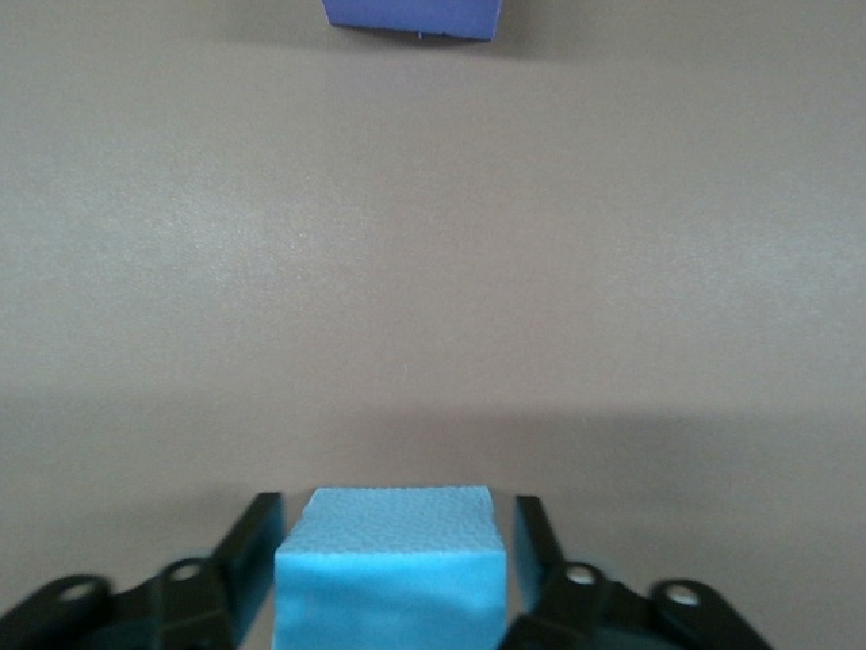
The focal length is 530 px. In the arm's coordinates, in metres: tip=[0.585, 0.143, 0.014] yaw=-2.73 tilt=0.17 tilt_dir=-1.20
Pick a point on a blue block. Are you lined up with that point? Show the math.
Blue block: pixel (383, 568)
Going straight down, the gripper lands at: (402, 517)
Gap right in the image ≈ -0.002 m
Gap up in the image ≈ 0.000 m
Image right, in the arm's axes = (cos(yaw), sin(yaw)) = (cos(-2.73), sin(-2.73)) = (-0.916, -0.400)
Image up, in the arm's axes = (-sin(yaw), cos(yaw)) = (0.400, -0.916)
Move = gap right * image right + gap up * image up = -0.002 * (-0.916, -0.400) + 0.000 * (0.400, -0.916) = (0.002, 0.001) m
Goal = tip + move = (0.585, 0.143) + (0.002, 0.001) = (0.587, 0.144) m
Length of the move = sqrt(0.002^2 + 0.001^2) = 0.002 m
Lined up (within 0.02 m)? 0.002 < 0.02, so yes
